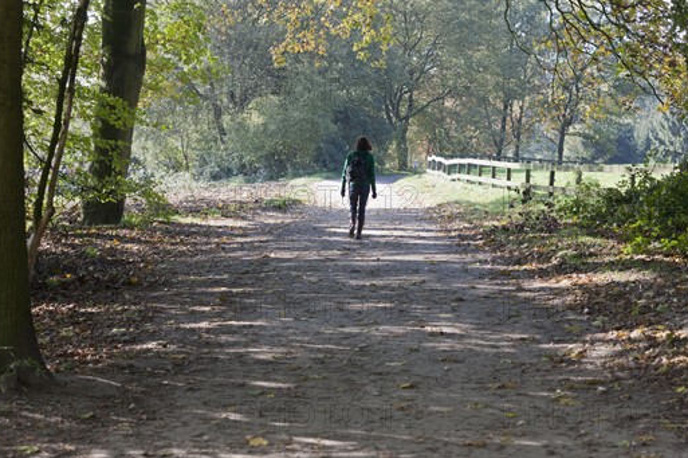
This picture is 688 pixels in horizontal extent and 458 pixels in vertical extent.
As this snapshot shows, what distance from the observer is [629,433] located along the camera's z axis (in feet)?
17.9

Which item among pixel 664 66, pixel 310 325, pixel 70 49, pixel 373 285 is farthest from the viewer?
pixel 664 66

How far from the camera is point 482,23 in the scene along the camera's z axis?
57164 mm

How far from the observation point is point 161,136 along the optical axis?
45.7 meters

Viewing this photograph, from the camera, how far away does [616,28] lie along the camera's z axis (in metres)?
14.7

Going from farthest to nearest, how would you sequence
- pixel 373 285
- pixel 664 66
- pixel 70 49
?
pixel 664 66
pixel 373 285
pixel 70 49

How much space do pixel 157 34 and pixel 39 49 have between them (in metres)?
7.48

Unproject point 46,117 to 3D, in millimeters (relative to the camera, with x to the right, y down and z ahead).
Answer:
(-4362, -1631, 12306)

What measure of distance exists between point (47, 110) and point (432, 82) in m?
52.2

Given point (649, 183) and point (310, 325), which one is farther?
point (649, 183)

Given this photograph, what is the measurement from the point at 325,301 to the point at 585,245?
5.22m

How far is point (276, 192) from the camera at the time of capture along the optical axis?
111 feet

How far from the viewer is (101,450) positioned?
529 centimetres

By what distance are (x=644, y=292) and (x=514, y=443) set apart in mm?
4965

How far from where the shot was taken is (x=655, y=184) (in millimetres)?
14622

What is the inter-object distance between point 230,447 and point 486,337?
12.3ft

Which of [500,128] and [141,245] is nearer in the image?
[141,245]

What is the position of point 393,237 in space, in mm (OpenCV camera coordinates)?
(1046, 170, 17462)

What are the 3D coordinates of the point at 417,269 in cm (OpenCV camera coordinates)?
(114, 62, 1277)

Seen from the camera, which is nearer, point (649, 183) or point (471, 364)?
point (471, 364)

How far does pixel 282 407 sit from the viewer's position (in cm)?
618

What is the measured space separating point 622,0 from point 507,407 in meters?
10.2

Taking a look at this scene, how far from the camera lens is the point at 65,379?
6811 millimetres
